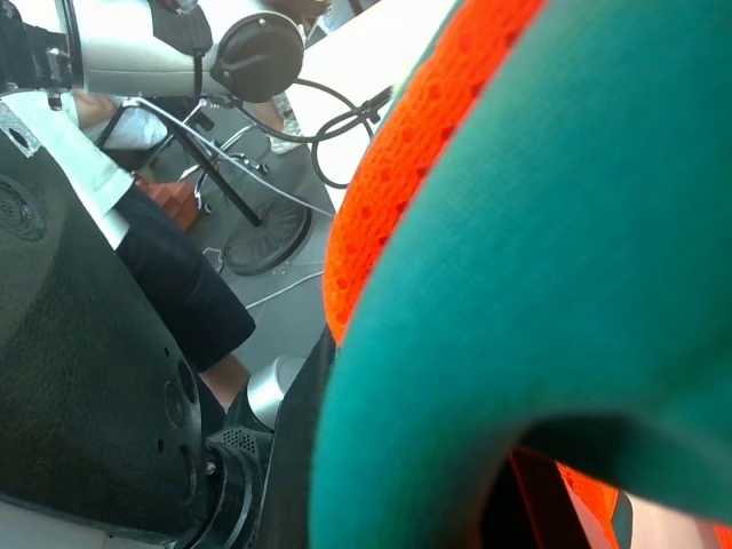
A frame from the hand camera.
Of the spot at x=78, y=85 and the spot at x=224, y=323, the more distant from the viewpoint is the spot at x=224, y=323.
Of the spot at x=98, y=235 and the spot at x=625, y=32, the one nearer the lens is the spot at x=625, y=32.
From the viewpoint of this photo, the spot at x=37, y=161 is 7.4 inches away.
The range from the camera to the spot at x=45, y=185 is 7.3 inches.
